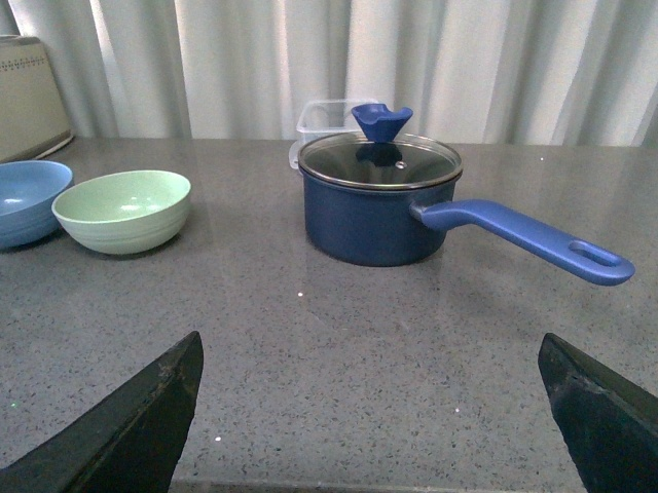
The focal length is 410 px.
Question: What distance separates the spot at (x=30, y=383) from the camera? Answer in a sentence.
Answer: The range from the camera to the spot at (x=30, y=383) is 28.8 cm.

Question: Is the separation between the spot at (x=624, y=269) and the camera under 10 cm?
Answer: No.

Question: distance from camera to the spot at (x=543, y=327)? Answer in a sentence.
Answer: The camera is separated from the spot at (x=543, y=327) by 33.9 cm.

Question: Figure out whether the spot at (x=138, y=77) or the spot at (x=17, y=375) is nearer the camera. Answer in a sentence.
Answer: When the spot at (x=17, y=375) and the spot at (x=138, y=77) are compared by distance to the camera, the closer is the spot at (x=17, y=375).

